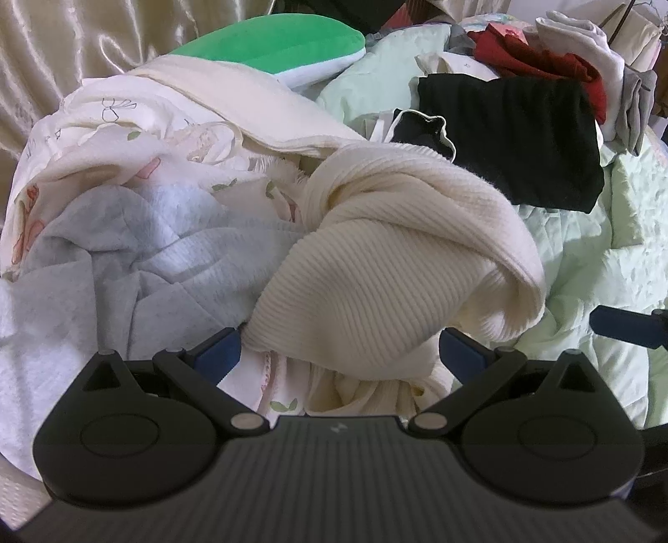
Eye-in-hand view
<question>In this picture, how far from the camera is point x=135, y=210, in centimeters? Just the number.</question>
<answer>16.7</answer>
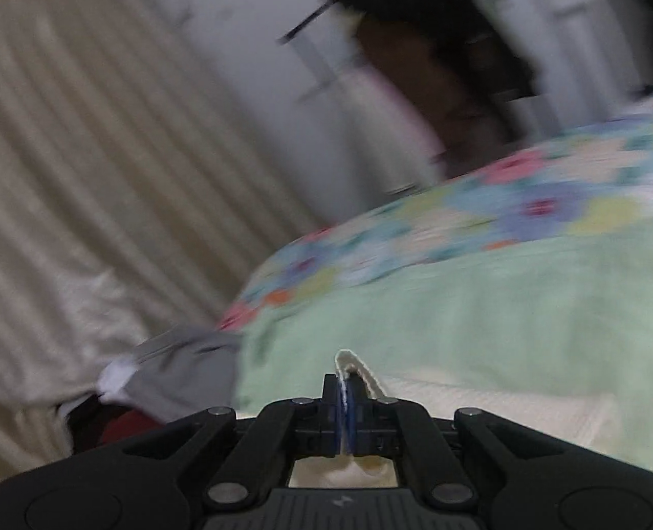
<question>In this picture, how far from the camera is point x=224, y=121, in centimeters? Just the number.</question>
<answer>145.7</answer>
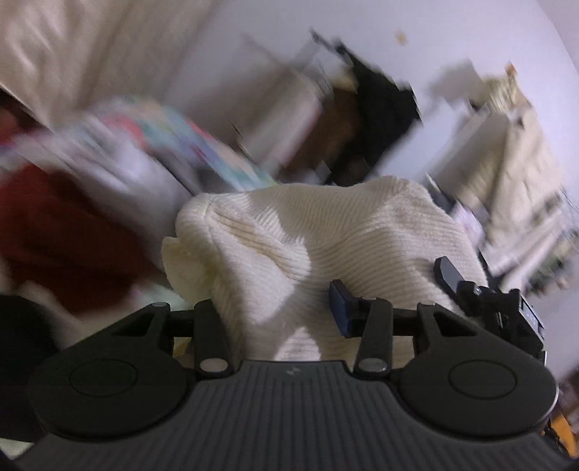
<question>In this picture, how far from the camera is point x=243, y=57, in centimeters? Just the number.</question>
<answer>119.0</answer>
